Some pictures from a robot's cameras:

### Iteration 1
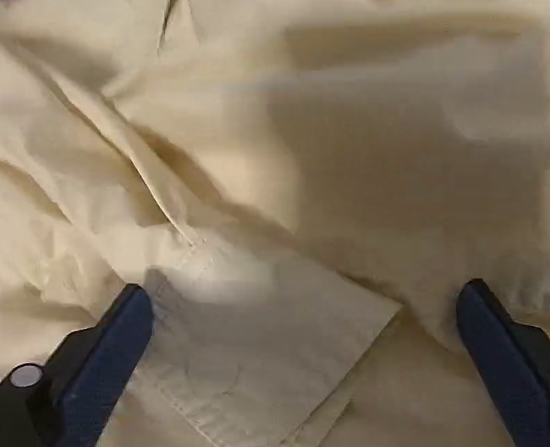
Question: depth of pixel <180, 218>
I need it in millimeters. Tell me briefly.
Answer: The photo places pixel <180, 218> at a depth of 130 millimeters.


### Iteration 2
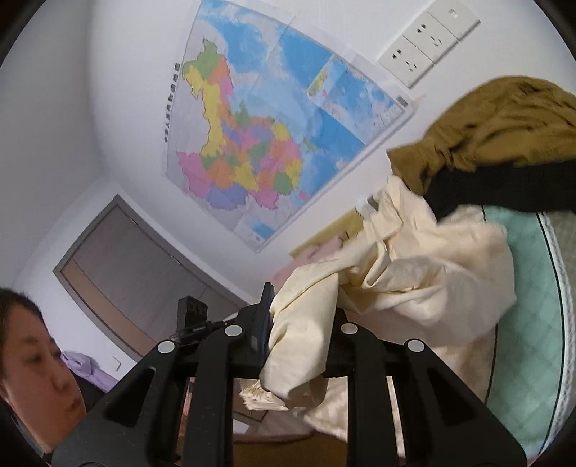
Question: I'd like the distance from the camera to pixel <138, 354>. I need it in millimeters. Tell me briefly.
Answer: The z-distance from the camera to pixel <138, 354> is 1095 millimeters.

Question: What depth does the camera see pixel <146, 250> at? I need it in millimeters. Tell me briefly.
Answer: Pixel <146, 250> has a depth from the camera of 1396 millimeters.

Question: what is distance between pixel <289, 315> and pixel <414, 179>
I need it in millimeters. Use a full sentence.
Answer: The direct distance between pixel <289, 315> and pixel <414, 179> works out to 337 millimeters.

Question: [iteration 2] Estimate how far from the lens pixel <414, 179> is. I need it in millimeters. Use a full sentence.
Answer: Seen from the camera, pixel <414, 179> lies at a depth of 317 millimeters.

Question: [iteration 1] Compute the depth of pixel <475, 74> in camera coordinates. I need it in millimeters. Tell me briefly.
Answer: Looking through the camera, pixel <475, 74> is about 104 millimeters away.


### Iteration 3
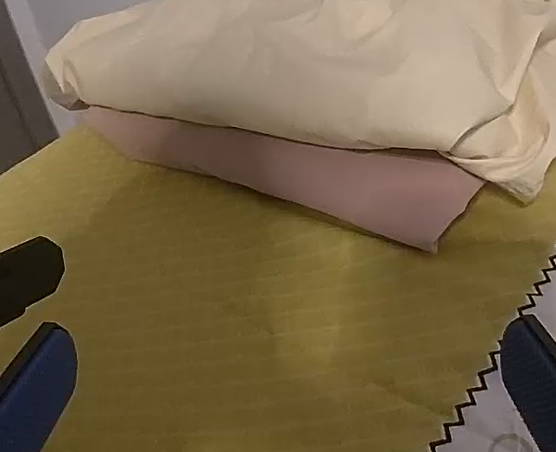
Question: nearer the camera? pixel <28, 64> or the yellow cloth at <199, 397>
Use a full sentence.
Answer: Comparing pixel <28, 64> with the yellow cloth at <199, 397>, the nearer to the camera is the yellow cloth at <199, 397>.

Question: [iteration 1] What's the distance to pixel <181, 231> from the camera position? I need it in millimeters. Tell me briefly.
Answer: Along the camera's viewing axis, pixel <181, 231> is 129 millimeters out.

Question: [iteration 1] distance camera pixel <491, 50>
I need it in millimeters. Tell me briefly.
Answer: The range from the camera to pixel <491, 50> is 103 millimeters.

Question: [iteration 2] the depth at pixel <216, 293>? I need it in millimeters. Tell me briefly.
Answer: Looking through the camera, pixel <216, 293> is about 1572 millimeters away.

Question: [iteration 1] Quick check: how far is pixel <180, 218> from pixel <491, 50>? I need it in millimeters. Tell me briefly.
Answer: Between pixel <180, 218> and pixel <491, 50>, the distance is 106 millimeters.

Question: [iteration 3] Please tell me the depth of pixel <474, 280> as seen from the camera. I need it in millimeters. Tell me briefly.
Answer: In camera coordinates, pixel <474, 280> has a depth of 236 millimeters.

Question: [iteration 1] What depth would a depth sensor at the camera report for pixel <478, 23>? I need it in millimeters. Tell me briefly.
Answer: Pixel <478, 23> appears at a camera distance of 106 millimeters.

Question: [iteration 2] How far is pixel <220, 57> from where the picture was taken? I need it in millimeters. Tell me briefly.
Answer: From the lens, pixel <220, 57> is about 430 millimeters away.

